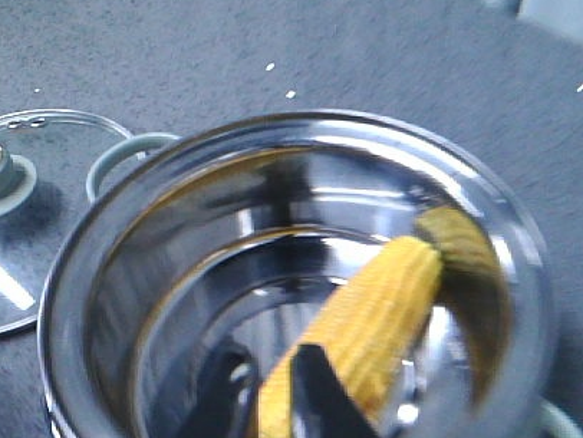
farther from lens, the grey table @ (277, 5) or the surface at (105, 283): the grey table @ (277, 5)
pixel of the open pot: (164, 198)
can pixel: can not visible
